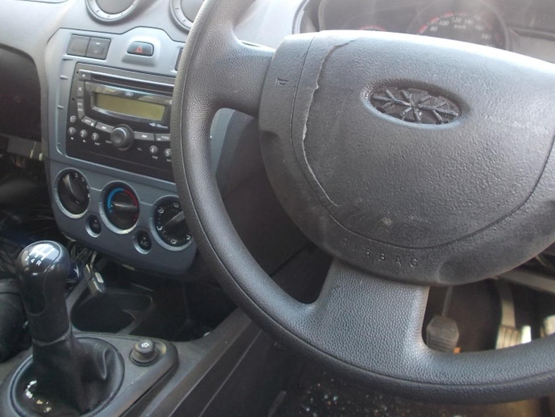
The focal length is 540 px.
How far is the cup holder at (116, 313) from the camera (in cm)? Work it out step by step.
Edge pixels: (73, 307), (150, 310)
Real size ≈ 10.0 cm
Size in pixels = √((150 − 73)² + (310 − 307)²) = 77 px
Distance from the camera = focal length × real size / size in pixels = 540 × 10.0 / 77 = 70.1 cm
